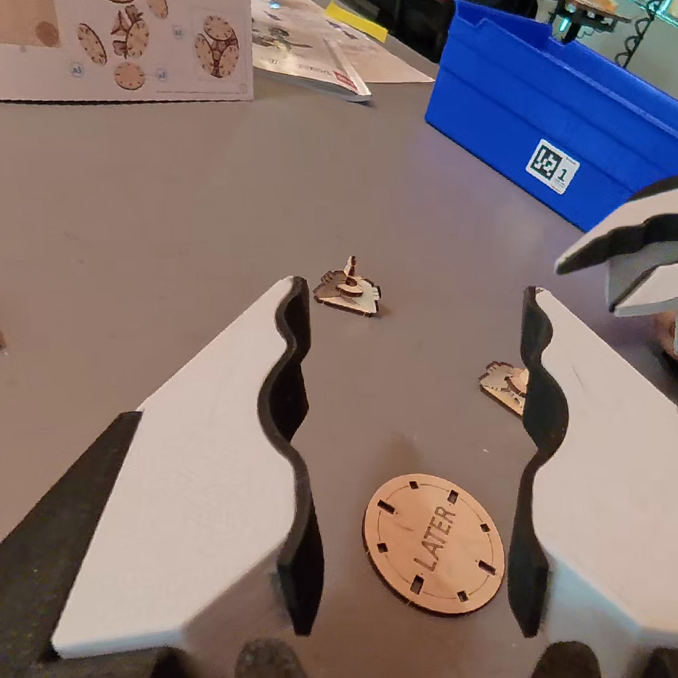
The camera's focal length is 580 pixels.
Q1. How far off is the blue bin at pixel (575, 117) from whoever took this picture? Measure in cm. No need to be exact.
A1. Depth: 44 cm.

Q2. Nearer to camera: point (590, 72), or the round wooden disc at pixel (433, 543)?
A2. The closer one is the round wooden disc at pixel (433, 543).

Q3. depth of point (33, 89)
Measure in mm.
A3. It's about 333 mm away.

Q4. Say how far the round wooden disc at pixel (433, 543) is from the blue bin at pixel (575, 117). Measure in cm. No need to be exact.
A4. That's roughly 38 cm.

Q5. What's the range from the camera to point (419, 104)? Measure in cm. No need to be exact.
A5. Point (419, 104) sits about 58 cm away.

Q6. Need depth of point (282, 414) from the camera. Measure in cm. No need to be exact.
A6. 10 cm or so.

